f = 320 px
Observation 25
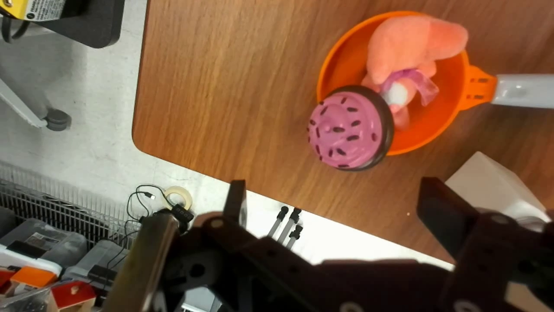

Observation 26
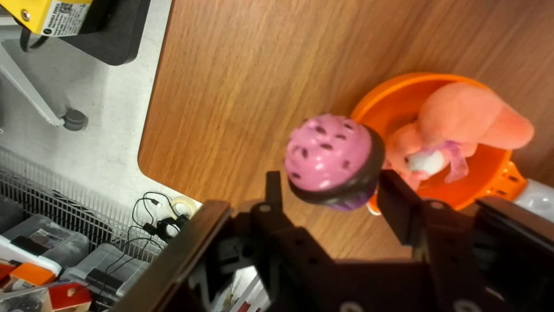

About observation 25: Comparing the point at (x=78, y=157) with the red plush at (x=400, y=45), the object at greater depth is the point at (x=78, y=157).
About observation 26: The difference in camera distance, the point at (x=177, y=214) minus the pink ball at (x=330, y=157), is 112 cm.
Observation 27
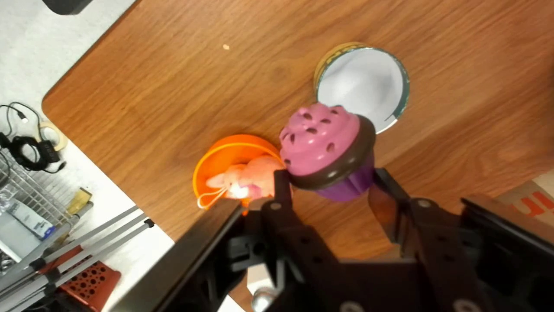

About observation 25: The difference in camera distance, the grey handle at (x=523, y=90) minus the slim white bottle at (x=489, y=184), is -3 cm.
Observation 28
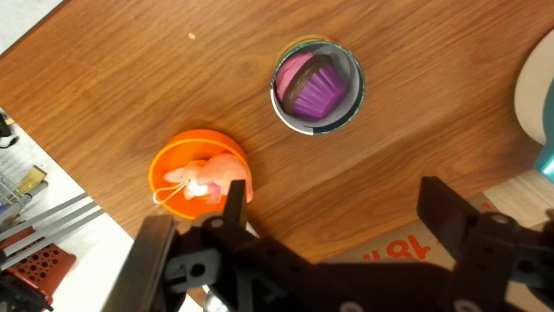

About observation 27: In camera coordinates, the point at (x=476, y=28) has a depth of 25 cm.
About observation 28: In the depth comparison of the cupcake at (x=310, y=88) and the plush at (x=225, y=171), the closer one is the cupcake.
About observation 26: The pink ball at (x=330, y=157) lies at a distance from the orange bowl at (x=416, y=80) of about 6 cm.
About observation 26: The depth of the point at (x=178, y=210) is 126 cm.
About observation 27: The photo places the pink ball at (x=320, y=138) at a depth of 15 cm.
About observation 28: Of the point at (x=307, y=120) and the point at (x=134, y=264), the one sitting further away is the point at (x=307, y=120).
